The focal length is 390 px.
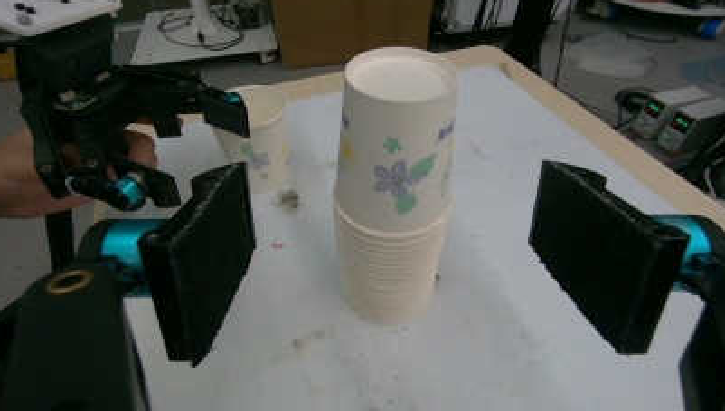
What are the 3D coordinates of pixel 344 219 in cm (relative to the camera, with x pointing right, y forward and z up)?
(-1.1, 22.9, -0.8)

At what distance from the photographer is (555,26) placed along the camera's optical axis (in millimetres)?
2177

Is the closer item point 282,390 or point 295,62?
point 282,390

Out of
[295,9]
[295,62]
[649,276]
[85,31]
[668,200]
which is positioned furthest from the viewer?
[295,62]

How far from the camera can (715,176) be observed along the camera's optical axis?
4.093ft

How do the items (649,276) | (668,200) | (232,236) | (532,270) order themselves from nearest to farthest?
1. (649,276)
2. (232,236)
3. (532,270)
4. (668,200)

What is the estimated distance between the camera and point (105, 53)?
0.253 m

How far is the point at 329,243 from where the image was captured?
34.0 centimetres

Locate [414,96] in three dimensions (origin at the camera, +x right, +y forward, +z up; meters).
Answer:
(0.024, 0.180, 0.050)

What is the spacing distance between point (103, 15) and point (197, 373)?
0.239 metres

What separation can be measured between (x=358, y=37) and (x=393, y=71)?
1868mm

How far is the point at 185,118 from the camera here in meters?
0.480

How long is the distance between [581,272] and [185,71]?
300 millimetres

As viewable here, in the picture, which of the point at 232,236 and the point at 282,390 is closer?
the point at 232,236

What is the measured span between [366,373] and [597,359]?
6.25 inches

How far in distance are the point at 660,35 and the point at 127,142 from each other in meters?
2.753

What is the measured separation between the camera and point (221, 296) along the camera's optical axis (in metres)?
0.088

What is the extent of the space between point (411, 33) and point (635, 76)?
107.7 cm

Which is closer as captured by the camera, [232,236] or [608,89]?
[232,236]

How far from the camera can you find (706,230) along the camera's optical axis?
0.075m

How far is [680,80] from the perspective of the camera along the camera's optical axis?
180.8 centimetres

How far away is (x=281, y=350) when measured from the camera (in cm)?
27.4

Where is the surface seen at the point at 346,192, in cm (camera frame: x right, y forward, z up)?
(-0.9, 21.7, 0.7)
